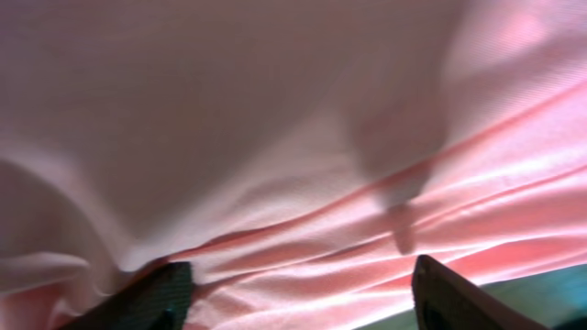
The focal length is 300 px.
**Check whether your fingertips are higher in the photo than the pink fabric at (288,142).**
No.

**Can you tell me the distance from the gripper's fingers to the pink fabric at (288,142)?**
0.042 m.

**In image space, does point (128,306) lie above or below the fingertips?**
Below.

